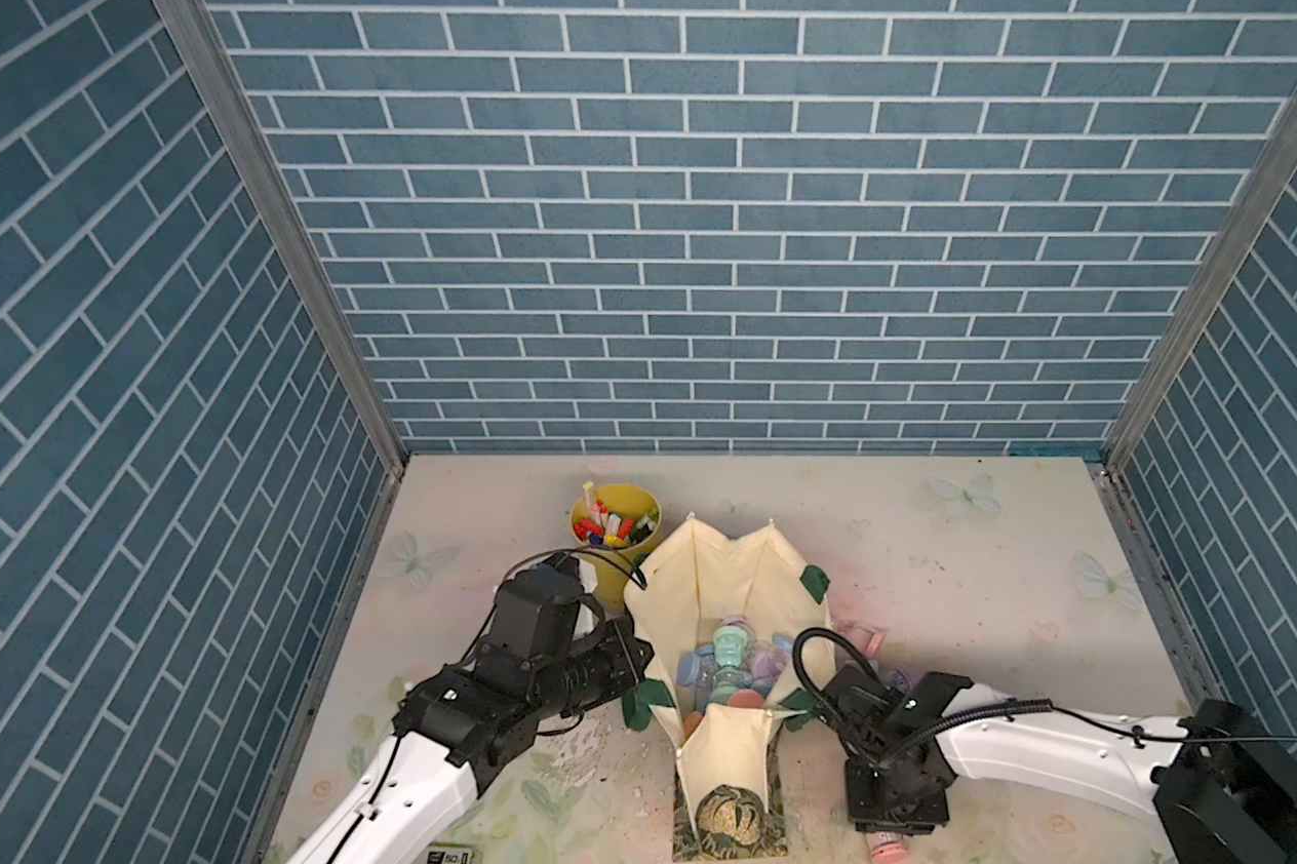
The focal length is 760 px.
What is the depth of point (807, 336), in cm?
109.1
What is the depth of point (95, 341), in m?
0.676
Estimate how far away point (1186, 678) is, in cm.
100.6
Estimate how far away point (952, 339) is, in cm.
110.3
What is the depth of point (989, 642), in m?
1.018
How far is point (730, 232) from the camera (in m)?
0.968
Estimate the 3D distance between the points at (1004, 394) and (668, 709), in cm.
76.3
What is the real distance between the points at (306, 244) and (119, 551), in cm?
46.8
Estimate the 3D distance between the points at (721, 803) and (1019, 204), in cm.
80.8
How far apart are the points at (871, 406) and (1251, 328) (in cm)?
50.4
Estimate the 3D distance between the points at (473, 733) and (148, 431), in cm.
50.1
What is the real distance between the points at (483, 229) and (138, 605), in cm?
57.7
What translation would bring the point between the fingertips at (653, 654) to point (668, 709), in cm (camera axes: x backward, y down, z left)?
4.7, 4.6, -2.0
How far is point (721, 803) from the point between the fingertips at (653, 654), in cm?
18.9
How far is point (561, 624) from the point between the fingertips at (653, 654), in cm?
20.0
